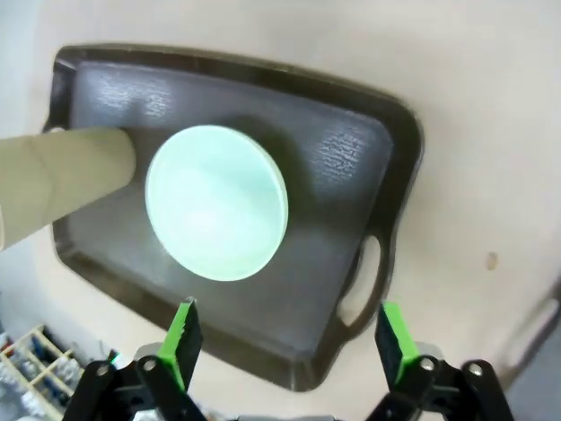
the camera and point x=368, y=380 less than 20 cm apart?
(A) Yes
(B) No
B
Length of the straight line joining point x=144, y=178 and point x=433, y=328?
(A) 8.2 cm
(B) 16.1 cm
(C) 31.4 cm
C
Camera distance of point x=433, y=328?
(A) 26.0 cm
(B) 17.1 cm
A
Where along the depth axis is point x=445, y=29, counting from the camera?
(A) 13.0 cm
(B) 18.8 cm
B
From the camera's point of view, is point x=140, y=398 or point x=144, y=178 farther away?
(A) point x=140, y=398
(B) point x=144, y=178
B
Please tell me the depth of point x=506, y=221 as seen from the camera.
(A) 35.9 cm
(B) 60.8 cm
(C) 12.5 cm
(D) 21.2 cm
D
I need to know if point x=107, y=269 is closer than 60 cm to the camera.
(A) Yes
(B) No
A
